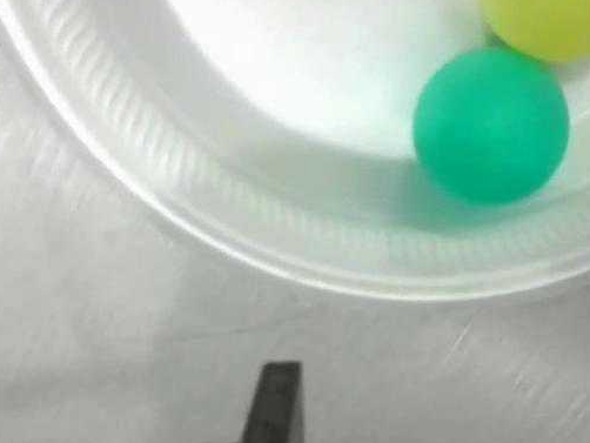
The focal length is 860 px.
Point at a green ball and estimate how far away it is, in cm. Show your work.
Pixel: (494, 112)
Edge pixels: (422, 91), (560, 160)
Span in pixels = sqrt((560 - 422)**2 + (160 - 91)**2) = 154 px
True span ~ 3.8 cm
Distance from the camera = focal length * true span / span in pixels = 860 * 3.8 / 154 = 21.2 cm
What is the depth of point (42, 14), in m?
0.20
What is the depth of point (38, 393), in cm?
27.3
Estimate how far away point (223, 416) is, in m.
0.28
